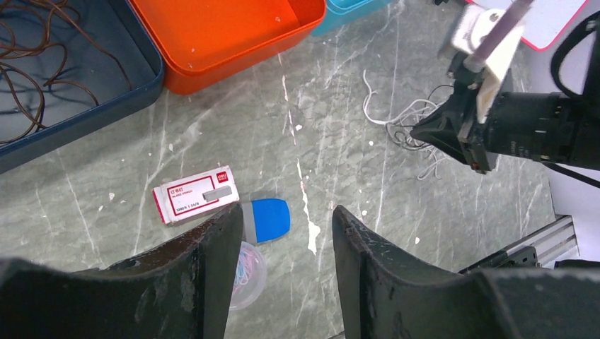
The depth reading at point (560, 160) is 24.4 centimeters.
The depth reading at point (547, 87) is 67.5 centimeters.
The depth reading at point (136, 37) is 26.8 centimeters.
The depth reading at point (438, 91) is 49.5 centimeters.
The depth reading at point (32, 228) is 24.1 centimeters.
